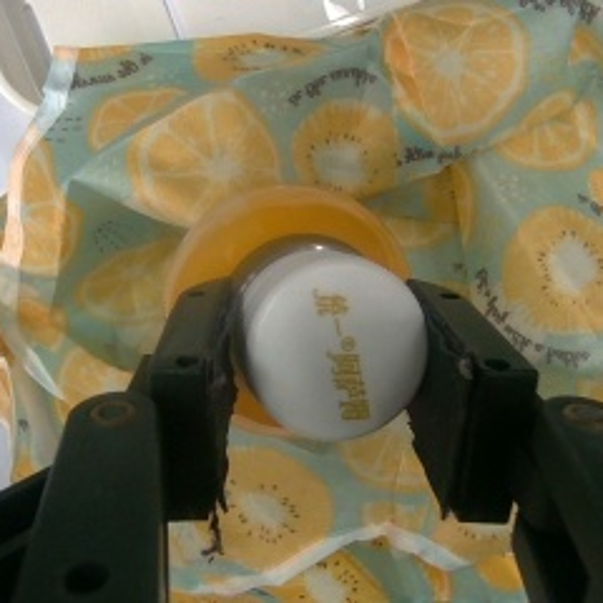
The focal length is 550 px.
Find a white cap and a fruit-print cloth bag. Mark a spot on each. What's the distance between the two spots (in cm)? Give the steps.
White cap: at (332, 315), depth ≈ 8.9 cm
Fruit-print cloth bag: at (501, 119), depth ≈ 19.2 cm
Difference in the image plane ≈ 9.8 cm
Depth difference = 19.2 − 8.9 = 10.3 cm
Distance = √(difference in the image plane² + depth difference²) = √(9.8² + 10.3²) = 14.2 cm
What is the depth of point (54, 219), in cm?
17.1
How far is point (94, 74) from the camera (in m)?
0.172
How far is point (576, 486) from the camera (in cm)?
6.0
